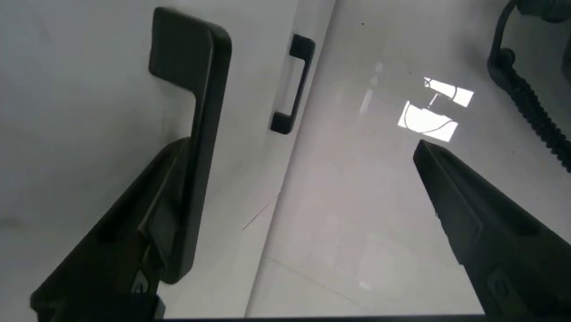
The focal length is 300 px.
how far behind the spot at pixel column 513, row 58, depth-wise, is the spot at pixel column 372, row 281 in millimeters? A rough figure will do. Tell me briefly.
By about 249 millimetres.

So how far away from us is the spot at pixel column 67, row 138 in this picture in millimeters? A rough figure will do. Tell me briefly.
Around 107 millimetres.

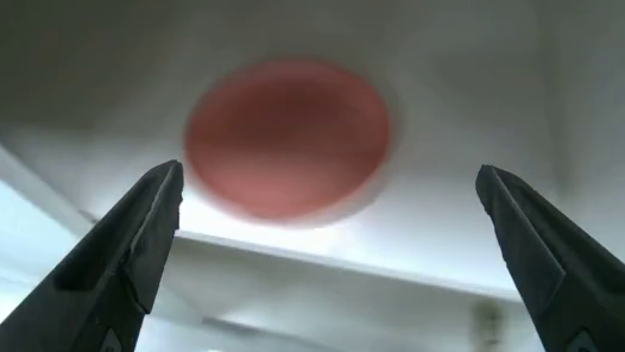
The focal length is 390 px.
how far behind the spot at pixel column 106, row 325, depth-wise, is the spot at pixel column 544, row 70 in millimeters? A rough figure will do. Tell me briefly.
By about 285 millimetres.

So how far away from us is the spot at pixel column 453, row 119 in this picture in millimeters? A rough figure will do. Tell me briefly.
Around 344 millimetres.

